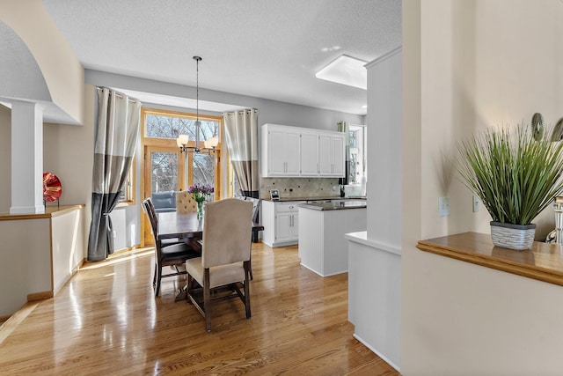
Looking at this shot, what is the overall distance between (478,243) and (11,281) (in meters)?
4.02

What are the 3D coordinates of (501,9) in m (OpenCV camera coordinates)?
(1.38, -1.12, 1.60)

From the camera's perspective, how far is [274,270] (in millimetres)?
3533

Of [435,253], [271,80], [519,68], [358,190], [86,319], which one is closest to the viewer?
[435,253]

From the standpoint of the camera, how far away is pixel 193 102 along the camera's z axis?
15.3 ft

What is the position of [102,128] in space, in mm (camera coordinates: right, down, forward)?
(-2728, -911, 3877)

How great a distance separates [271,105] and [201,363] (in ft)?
15.5

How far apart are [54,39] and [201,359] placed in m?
3.58

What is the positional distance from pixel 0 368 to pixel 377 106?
124 inches

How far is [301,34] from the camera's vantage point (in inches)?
115

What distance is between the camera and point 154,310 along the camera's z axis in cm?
245

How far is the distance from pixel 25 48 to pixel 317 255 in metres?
3.79

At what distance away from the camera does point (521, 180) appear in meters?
1.08

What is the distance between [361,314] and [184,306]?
1691mm

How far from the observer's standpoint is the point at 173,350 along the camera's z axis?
6.16 feet

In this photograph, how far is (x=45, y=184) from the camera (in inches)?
136

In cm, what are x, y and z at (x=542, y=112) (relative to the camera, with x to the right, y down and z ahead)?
(196, -57, 191)

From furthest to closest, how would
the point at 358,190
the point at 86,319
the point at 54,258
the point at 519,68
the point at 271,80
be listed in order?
1. the point at 358,190
2. the point at 271,80
3. the point at 54,258
4. the point at 86,319
5. the point at 519,68

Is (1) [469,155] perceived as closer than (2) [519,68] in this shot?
Yes

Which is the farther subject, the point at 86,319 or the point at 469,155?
the point at 86,319

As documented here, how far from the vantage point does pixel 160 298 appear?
2693 mm

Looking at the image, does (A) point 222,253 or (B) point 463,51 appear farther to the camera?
(A) point 222,253

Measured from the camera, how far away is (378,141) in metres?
1.85
